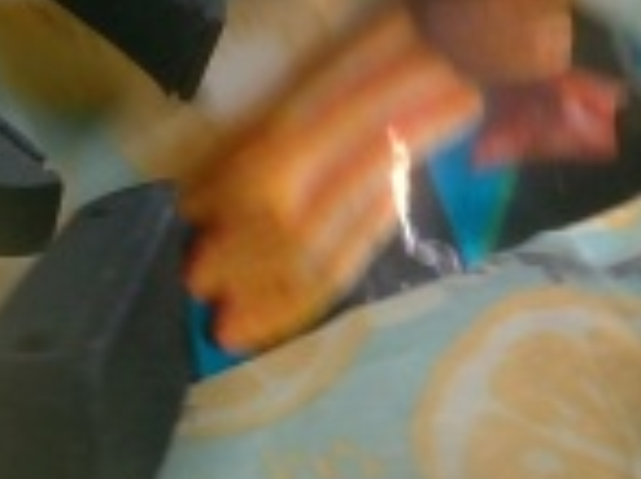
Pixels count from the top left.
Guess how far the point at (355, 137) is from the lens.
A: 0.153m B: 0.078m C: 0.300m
A
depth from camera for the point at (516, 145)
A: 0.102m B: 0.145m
B
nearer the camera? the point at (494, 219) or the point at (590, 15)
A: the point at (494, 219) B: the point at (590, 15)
A
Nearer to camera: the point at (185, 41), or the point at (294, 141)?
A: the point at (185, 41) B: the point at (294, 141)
A
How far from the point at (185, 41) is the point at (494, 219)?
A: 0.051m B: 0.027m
A
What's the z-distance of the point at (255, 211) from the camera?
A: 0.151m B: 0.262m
A
